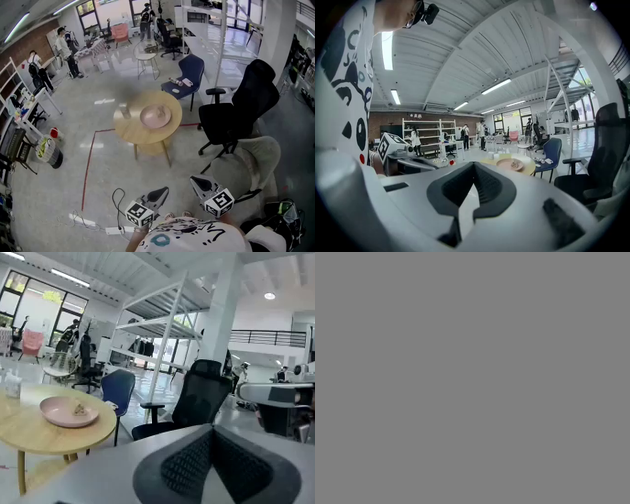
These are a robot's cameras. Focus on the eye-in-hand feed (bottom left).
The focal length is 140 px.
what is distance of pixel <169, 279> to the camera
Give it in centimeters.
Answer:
Maybe 262.9 centimeters.
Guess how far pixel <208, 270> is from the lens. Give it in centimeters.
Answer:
About 182.2 centimeters from the camera.
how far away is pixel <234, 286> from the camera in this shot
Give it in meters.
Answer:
Approximately 1.297 meters.
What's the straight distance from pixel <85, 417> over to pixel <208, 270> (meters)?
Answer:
Just about 2.562 meters.
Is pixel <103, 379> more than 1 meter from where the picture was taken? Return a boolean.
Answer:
True
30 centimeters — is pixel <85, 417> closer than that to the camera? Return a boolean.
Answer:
False
